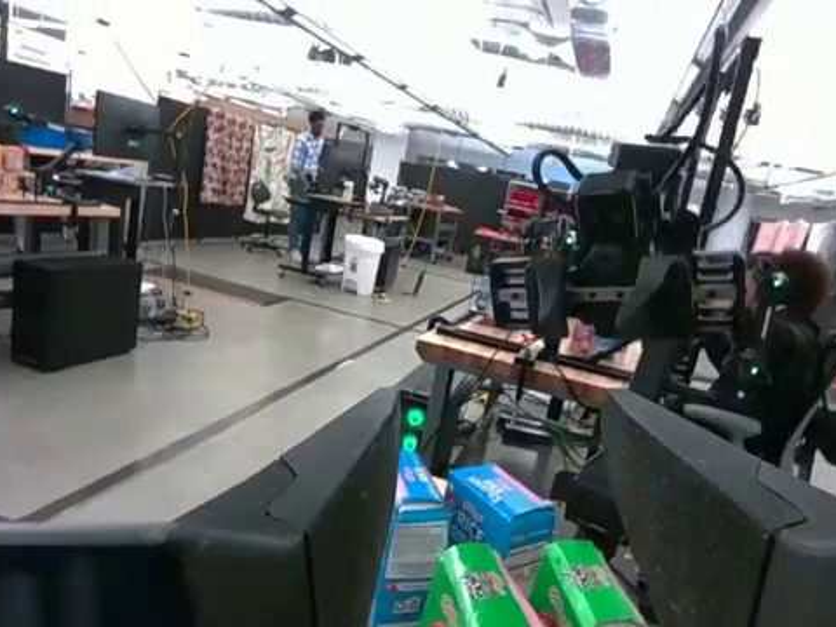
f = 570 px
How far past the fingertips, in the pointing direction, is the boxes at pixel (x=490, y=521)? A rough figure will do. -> 20cm
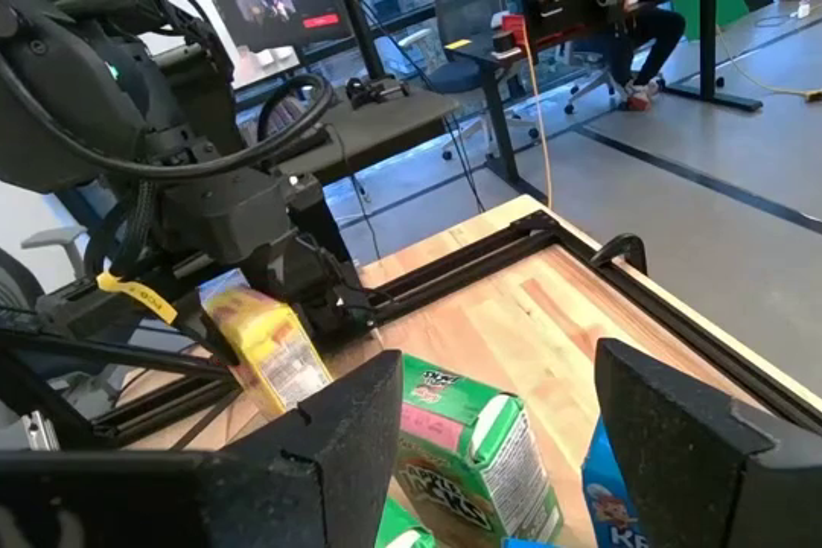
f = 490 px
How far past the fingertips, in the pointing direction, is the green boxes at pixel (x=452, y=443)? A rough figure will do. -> 7cm
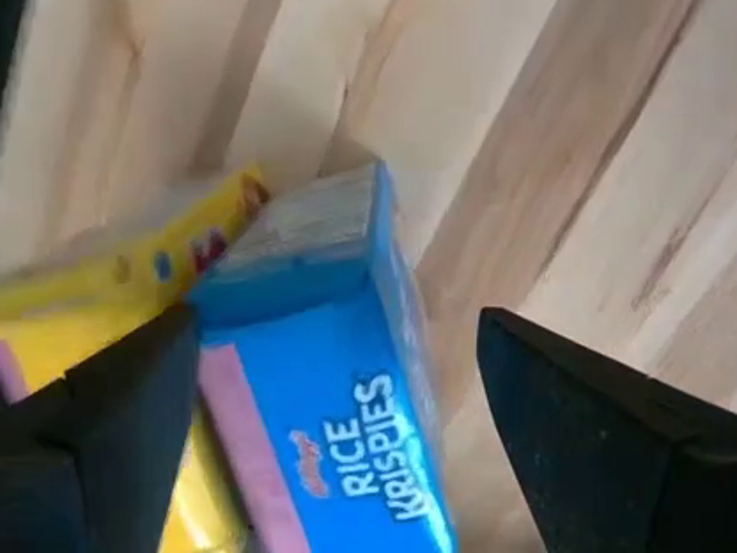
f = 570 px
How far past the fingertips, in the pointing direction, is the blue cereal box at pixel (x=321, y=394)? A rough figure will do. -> 1cm
